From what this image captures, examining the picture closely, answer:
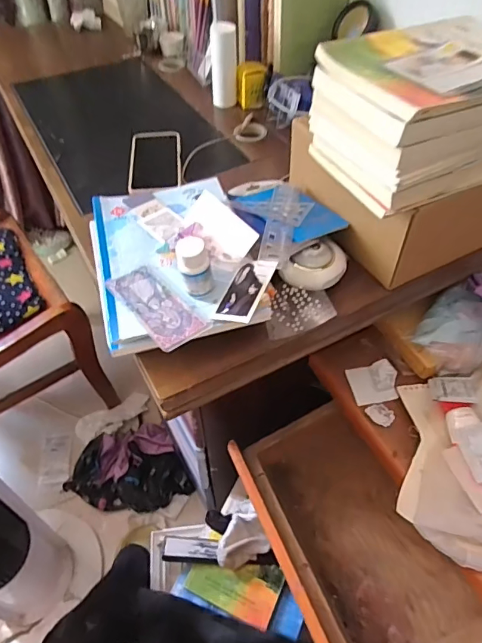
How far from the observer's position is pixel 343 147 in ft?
1.62

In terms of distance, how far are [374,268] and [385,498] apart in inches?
14.45

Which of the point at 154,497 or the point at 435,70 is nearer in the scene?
the point at 435,70

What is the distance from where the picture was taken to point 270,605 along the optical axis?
2.447 feet

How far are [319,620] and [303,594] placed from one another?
35 millimetres

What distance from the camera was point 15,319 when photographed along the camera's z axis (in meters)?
1.02

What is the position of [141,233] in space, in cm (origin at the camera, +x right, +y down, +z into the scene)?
(-12.8, -11.3, 59.7)

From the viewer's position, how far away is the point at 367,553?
27.21 inches

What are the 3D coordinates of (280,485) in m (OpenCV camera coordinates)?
(0.066, 0.278, 0.787)

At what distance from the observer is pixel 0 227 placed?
1.21 meters

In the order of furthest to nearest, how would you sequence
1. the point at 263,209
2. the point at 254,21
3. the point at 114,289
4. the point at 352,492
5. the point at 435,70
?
the point at 254,21 > the point at 352,492 > the point at 263,209 > the point at 114,289 > the point at 435,70

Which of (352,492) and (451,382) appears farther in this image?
(352,492)

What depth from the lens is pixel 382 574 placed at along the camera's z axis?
26.53 inches

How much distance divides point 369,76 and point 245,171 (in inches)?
13.94

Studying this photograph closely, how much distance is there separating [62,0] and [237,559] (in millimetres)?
1479

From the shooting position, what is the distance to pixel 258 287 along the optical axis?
0.51 meters

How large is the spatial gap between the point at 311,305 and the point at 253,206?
15.7cm

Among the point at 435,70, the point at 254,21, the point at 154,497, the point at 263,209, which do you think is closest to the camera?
the point at 435,70

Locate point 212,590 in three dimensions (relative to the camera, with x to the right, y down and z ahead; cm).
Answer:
(-4.8, 44.5, 76.7)

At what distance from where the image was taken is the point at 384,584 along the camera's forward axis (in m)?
0.67

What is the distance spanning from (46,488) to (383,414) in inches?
37.25

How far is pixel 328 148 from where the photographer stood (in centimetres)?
52.3

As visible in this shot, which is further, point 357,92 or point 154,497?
point 154,497
